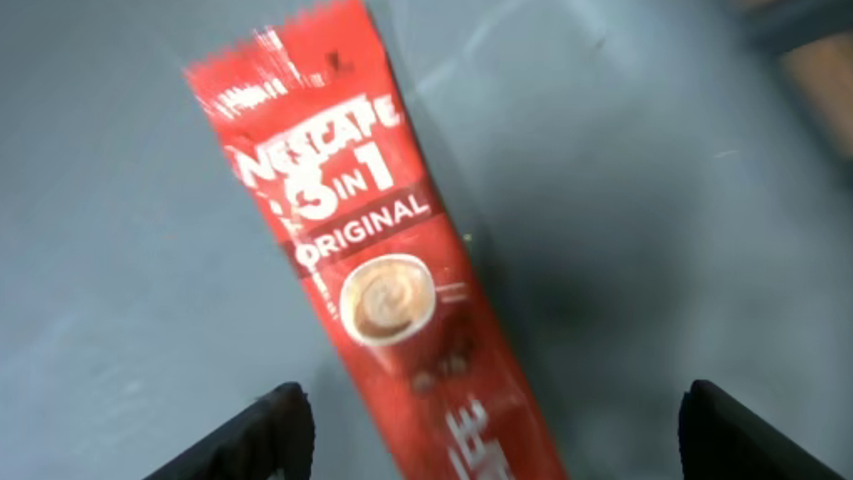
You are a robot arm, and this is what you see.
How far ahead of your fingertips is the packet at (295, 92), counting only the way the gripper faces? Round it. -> about 3 cm
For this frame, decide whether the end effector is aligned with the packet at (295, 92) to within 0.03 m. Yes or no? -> no
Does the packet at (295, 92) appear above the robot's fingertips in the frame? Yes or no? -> yes
